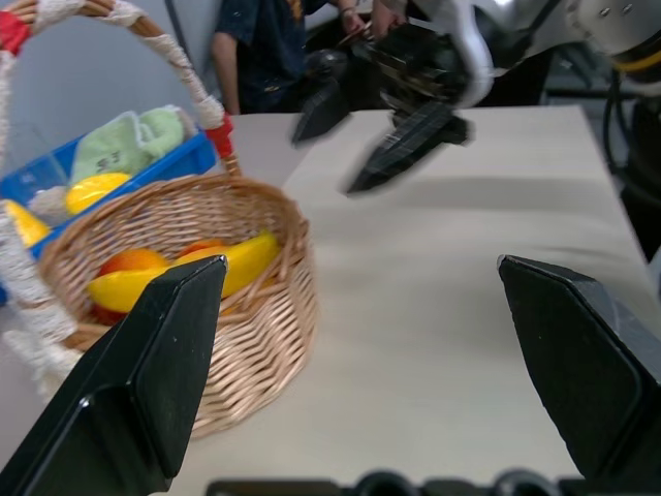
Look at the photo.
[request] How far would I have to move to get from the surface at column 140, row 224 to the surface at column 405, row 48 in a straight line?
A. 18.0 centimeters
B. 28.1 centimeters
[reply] B
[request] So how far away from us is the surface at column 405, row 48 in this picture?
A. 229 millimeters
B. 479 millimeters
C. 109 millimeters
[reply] A
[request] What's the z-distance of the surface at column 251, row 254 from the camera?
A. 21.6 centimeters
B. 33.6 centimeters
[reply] B
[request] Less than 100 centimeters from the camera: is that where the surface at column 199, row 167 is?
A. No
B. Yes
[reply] B
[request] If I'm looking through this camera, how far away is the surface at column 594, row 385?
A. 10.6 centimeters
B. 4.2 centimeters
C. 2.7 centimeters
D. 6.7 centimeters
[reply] D
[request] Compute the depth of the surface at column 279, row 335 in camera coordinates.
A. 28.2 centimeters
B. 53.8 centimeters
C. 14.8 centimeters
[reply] A
